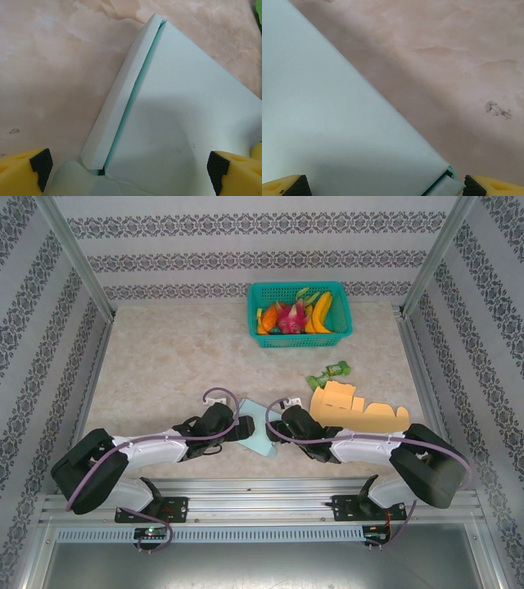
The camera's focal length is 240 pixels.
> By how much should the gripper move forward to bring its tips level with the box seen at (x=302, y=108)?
approximately 2.6 cm
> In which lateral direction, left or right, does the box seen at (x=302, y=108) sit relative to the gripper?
left
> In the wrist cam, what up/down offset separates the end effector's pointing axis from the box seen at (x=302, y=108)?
2.2 cm up
